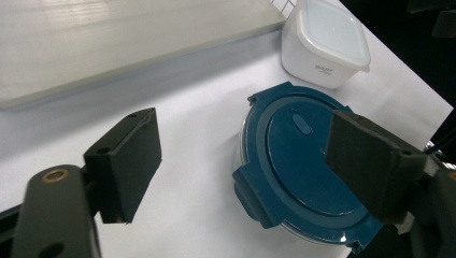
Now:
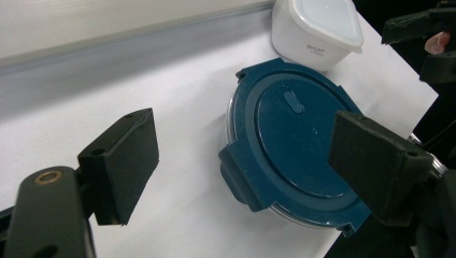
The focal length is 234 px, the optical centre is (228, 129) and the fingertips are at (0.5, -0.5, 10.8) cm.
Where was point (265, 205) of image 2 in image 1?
[275, 223]
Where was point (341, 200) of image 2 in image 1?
[349, 218]
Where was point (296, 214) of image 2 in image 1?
[305, 231]
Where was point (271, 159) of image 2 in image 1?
[280, 180]
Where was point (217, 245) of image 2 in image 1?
out of view
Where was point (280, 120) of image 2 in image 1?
[289, 142]
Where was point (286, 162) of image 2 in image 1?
[295, 182]
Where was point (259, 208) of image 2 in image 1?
[270, 225]
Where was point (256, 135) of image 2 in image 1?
[267, 158]
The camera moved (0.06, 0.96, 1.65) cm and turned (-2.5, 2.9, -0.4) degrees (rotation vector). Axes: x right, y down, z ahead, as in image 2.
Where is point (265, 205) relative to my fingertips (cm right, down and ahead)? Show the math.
Same point in image 1: (275, 223)
Lens distortion: small
With the camera's turn undone = (275, 223) rotated by (2.5, -2.9, 0.4) degrees = (262, 211)
Parallax in y = 211 - 205 = 6 px, too small to triangulate
Depth by eye: about 15.2 cm
Right of the camera = (x - centre x) * depth / focal length = (265 - 228) * 15.2 / 234 = 2.4 cm
Down from the camera = (y - centre y) * depth / focal length = (205 - 129) * 15.2 / 234 = 4.9 cm
Offset = (right, down, depth) - fingertips = (2.4, 4.9, 15.2) - (0.5, -0.5, 10.8) = (1.9, 5.4, 4.4) cm
Is that point where the fingertips would close? no
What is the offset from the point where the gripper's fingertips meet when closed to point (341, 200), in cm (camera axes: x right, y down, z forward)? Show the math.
Same point in image 1: (349, 218)
Lens distortion: small
With the camera's turn undone = (349, 218) rotated by (2.5, -2.9, 0.4) degrees = (332, 205)
Parallax in x = 332 - 341 = -9 px, too small to triangulate
Depth by eye: about 17.5 cm
Right of the camera = (x - centre x) * depth / focal length = (341 - 228) * 17.5 / 234 = 8.5 cm
Down from the camera = (y - centre y) * depth / focal length = (200 - 129) * 17.5 / 234 = 5.3 cm
Offset = (right, down, depth) - fingertips = (8.5, 5.3, 17.5) - (0.5, -0.5, 10.8) = (8.0, 5.8, 6.7) cm
Is that point where the fingertips would close? no
